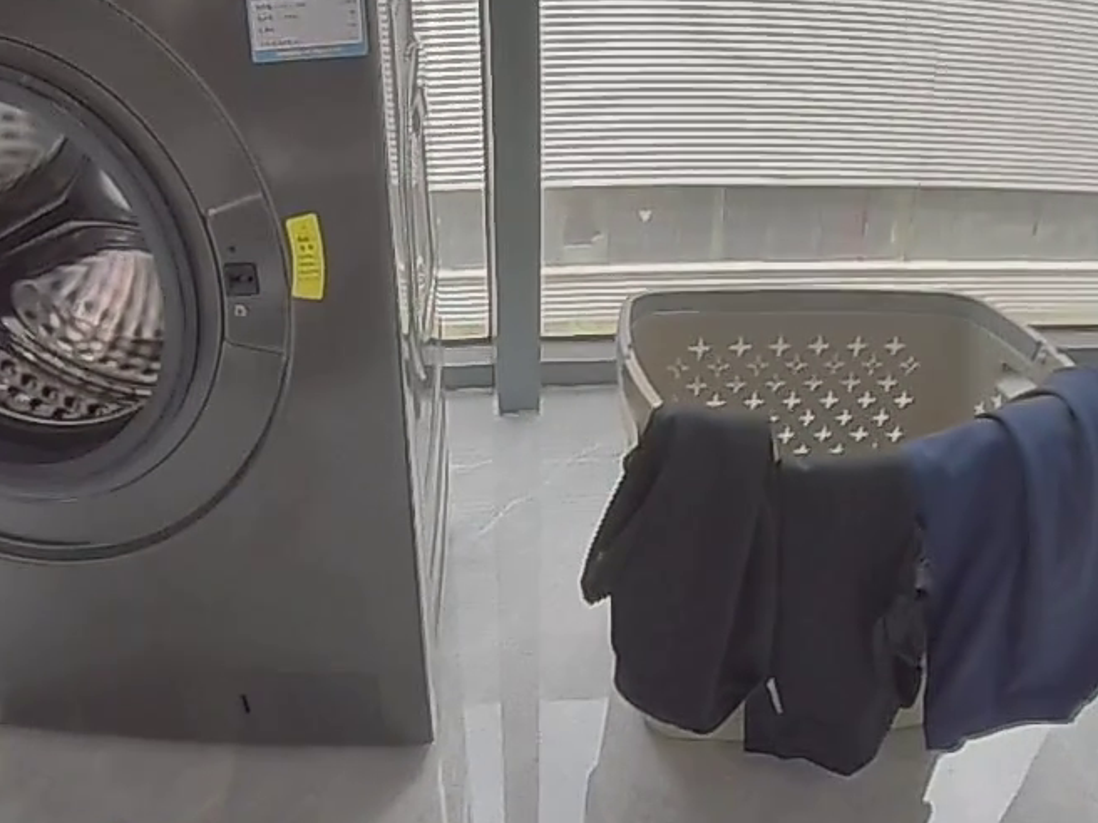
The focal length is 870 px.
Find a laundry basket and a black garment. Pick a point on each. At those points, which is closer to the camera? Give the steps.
Laundry basket: pixel (846, 370), depth ≈ 82.3 cm
Black garment: pixel (678, 557), depth ≈ 59.0 cm
Compare the depths: 59.0 < 82.3
Closer: black garment
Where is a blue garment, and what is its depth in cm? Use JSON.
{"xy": [1025, 494], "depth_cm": 55.4}
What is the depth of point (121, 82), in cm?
48.7
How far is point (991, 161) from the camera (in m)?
1.279
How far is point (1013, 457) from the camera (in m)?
0.556
